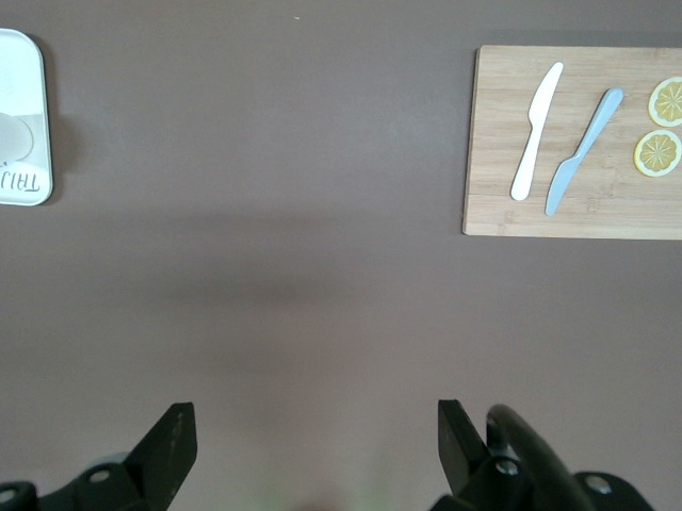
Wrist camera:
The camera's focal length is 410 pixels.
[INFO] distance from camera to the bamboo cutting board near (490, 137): 21 inches
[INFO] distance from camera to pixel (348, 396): 25 inches
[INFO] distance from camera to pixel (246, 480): 26 inches
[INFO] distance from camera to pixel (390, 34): 20 inches
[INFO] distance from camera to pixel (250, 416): 25 inches
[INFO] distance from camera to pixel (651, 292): 23 inches
